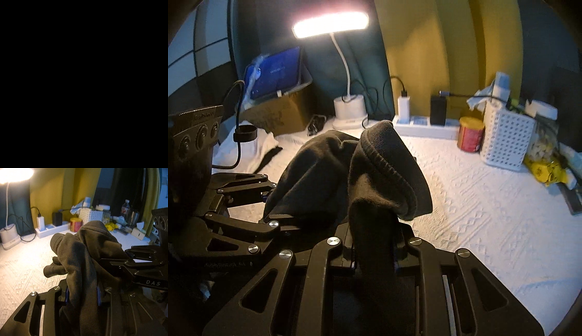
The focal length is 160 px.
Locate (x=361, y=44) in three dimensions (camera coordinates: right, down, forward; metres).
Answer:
(-0.030, -0.315, 0.314)

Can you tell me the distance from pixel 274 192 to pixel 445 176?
24.2 centimetres

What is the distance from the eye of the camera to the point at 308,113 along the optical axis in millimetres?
480

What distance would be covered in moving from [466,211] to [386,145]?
0.554 ft

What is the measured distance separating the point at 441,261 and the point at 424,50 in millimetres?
368

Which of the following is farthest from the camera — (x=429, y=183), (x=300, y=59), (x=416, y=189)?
(x=300, y=59)

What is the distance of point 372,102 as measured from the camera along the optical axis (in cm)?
44.0

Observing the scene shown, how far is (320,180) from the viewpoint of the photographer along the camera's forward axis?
4.48 inches

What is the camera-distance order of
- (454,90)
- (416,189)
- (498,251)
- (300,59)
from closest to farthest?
(416,189)
(498,251)
(454,90)
(300,59)

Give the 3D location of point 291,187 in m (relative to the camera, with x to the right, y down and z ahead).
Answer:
(-0.064, 0.015, 0.113)

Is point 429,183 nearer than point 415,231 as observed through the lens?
No

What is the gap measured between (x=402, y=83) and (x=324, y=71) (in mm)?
244

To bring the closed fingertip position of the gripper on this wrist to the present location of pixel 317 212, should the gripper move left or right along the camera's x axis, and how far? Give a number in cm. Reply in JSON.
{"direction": "left", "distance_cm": 4.4}

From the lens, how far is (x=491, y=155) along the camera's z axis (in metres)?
0.237

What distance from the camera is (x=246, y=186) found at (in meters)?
0.114

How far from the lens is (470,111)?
317mm

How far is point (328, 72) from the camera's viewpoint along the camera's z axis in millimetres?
402

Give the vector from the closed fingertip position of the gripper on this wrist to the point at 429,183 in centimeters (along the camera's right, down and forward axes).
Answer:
(8.7, -1.2, 10.8)

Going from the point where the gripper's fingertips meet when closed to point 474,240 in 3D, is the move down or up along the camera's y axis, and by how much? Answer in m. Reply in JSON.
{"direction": "down", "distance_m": 0.051}

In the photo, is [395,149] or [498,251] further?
[498,251]

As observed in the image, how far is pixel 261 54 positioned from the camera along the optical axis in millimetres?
342

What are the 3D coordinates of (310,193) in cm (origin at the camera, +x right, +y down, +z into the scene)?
(-4.6, 1.9, 11.1)

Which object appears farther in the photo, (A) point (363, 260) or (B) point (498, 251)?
(B) point (498, 251)

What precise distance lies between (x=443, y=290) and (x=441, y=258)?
25 millimetres

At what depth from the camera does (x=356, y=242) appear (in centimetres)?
7.8

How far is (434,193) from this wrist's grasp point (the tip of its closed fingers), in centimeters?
12.7

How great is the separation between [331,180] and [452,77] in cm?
34.6
